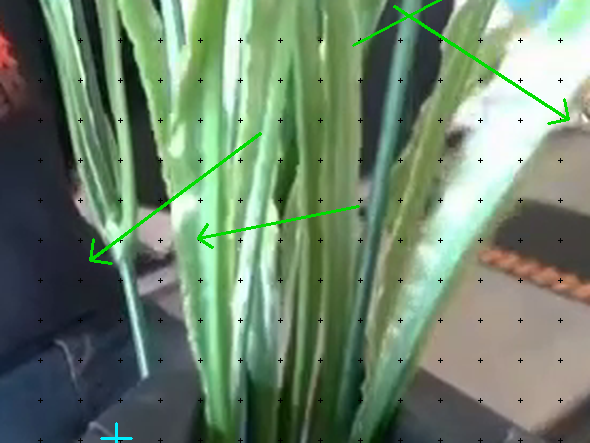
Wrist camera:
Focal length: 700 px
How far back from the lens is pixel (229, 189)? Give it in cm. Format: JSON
{"answer_cm": 8.2}
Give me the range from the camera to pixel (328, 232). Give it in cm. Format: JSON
{"answer_cm": 8.4}
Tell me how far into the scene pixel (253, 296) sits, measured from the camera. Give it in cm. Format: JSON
{"answer_cm": 8.5}
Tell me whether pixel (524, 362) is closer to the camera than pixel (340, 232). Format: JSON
{"answer": false}
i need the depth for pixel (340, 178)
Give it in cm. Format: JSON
{"answer_cm": 8.4}
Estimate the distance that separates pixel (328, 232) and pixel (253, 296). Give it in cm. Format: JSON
{"answer_cm": 1.2}
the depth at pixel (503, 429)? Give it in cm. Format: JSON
{"answer_cm": 7.6}
